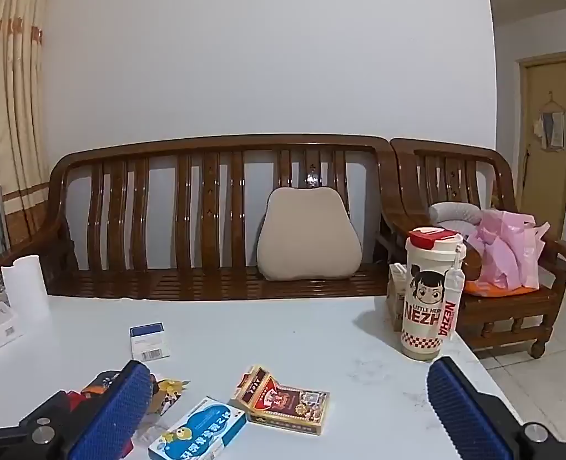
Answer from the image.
1. 3 m — is point x=386, y=283 closer than that to the camera?
yes
2. 1 m — is point x=88, y=307 closer than that to the camera?
yes
3. 4 m — is point x=542, y=177 closer than that to the camera?
yes
4. 7 m — is point x=530, y=168 closer than that to the camera?
yes
5. 0.05 m — is point x=112, y=454 closer than that to the camera?
no
6. 0.6 m — is point x=38, y=222 closer than that to the camera?
no
7. I'd like the distance from the camera to point x=372, y=181. Use metres. Number only.
1.58
